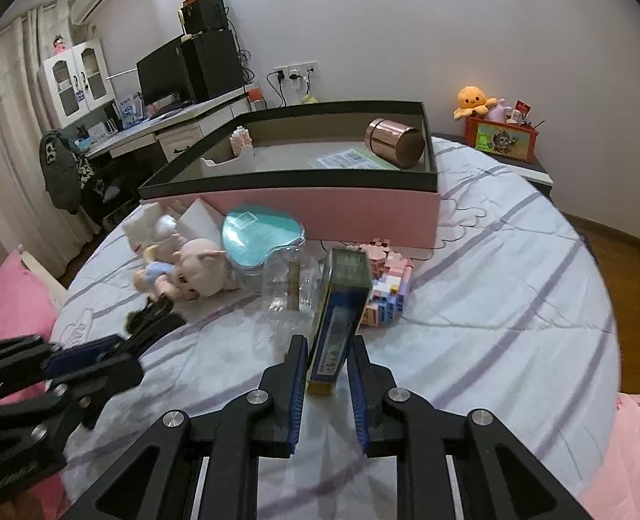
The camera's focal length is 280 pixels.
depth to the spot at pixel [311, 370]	11.4 cm.
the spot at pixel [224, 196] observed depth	21.0 cm.
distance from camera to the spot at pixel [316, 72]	119.8 cm.
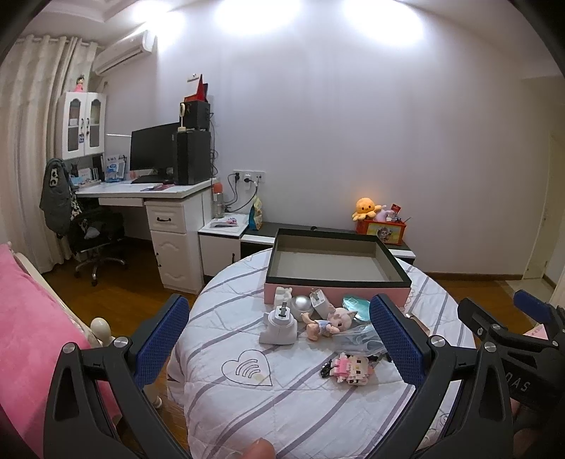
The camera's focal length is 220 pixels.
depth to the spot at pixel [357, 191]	152.5 cm.
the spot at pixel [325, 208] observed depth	160.9 cm.
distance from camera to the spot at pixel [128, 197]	120.9 cm.
